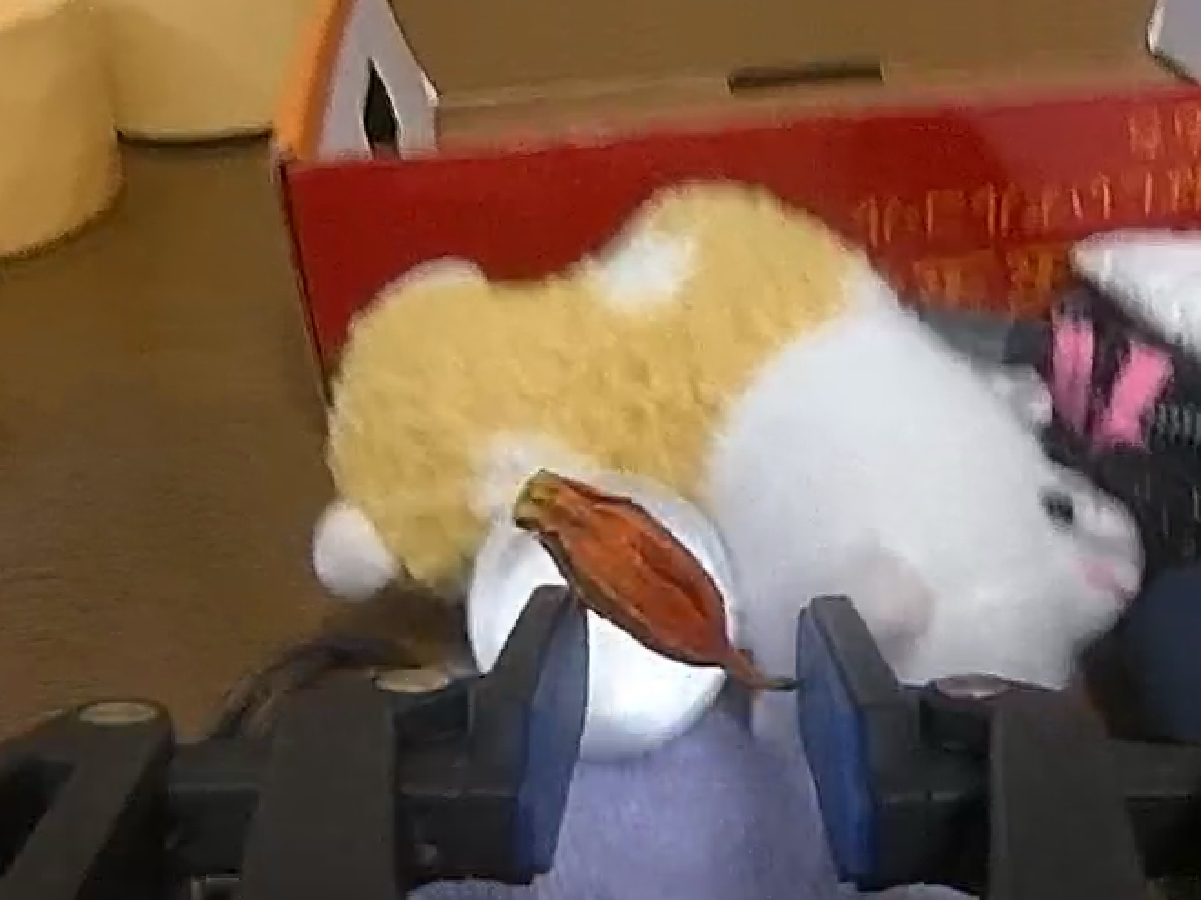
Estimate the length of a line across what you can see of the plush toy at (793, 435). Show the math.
Real span ≈ 12.9 cm
Edges: (342, 354), (1099, 491)
Span in the image = √((1099 - 342)² + (491 - 354)²) = 769 px
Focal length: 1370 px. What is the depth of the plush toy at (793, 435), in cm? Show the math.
Distance from the camera = focal length · real span / span in the image = 1370 · 12.9 / 769 = 23.0 cm
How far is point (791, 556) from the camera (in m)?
0.190
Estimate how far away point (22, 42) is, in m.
0.388
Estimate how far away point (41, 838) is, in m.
0.073
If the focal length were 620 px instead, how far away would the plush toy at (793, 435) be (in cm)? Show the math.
Distance from the camera = focal length · real span / span in the image = 620 · 12.9 / 769 = 10.4 cm
